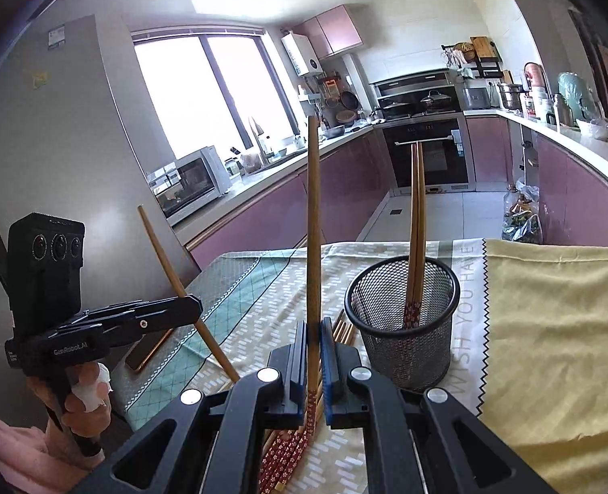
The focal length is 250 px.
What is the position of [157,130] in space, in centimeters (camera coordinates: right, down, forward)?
(-85.2, -69.6, 114.8)

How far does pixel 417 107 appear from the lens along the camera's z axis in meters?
1.960

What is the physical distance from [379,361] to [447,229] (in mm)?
1780

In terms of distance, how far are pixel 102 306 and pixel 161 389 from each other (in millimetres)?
362

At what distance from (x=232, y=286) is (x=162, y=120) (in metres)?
1.431

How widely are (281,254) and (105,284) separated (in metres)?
0.480

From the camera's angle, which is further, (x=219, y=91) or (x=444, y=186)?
(x=444, y=186)

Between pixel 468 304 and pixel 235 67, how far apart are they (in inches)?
95.33

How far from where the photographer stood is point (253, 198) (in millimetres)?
1031

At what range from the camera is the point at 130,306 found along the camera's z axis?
167 millimetres

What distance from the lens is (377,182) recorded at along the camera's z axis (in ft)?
7.321

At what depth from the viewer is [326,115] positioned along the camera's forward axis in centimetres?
242.7

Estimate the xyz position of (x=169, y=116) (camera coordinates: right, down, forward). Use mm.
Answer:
(-892, -889, 1303)

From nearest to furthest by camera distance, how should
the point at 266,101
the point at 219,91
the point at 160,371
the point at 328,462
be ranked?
1. the point at 328,462
2. the point at 160,371
3. the point at 219,91
4. the point at 266,101

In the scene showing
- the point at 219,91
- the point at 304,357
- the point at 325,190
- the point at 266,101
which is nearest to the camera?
the point at 304,357

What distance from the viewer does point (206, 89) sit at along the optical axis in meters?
1.525

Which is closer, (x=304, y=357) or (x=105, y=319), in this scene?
(x=304, y=357)

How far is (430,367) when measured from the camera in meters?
0.164

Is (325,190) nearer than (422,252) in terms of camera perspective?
No

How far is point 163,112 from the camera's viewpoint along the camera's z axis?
1262 millimetres

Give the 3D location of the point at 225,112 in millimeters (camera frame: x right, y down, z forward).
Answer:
(-625, -1085, 1693)

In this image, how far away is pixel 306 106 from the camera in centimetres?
223.3

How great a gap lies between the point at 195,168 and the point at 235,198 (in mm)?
265
